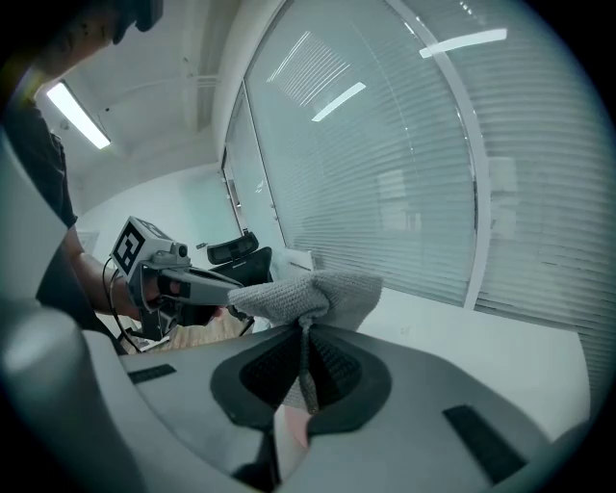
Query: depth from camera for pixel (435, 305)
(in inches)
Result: About 12.8 in from the camera.
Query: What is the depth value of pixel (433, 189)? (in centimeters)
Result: I'd say 29.3 cm.
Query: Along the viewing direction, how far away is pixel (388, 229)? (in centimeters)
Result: Depth: 44.8 cm.
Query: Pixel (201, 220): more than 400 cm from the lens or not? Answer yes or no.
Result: no
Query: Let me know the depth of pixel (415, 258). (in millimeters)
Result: That's 401 mm.
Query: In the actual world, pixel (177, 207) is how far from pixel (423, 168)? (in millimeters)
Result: Around 3066 mm, point to point.
